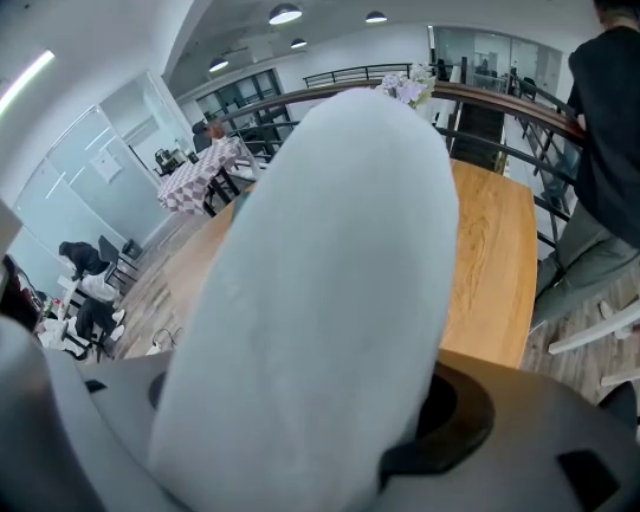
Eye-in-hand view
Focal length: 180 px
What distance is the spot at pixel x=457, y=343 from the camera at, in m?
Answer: 0.252 m
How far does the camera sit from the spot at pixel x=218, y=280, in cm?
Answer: 6.7 cm
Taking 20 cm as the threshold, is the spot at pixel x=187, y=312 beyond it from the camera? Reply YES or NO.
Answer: YES
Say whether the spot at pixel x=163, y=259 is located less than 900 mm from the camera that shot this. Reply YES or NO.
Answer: NO
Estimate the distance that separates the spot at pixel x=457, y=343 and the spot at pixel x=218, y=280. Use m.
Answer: 0.368 m
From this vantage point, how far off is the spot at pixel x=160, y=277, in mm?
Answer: 1823 mm
